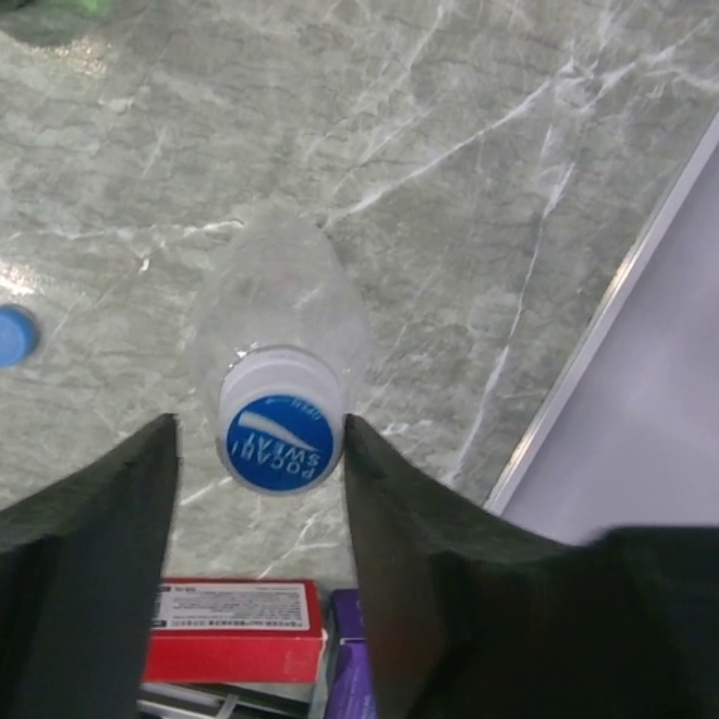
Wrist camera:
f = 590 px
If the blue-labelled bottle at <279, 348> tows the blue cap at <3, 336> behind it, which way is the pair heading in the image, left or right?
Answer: right
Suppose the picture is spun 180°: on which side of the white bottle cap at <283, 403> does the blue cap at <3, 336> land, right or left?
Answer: right
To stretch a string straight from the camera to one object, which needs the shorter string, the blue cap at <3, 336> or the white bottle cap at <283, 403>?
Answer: the white bottle cap
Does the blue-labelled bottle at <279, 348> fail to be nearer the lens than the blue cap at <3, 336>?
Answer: no
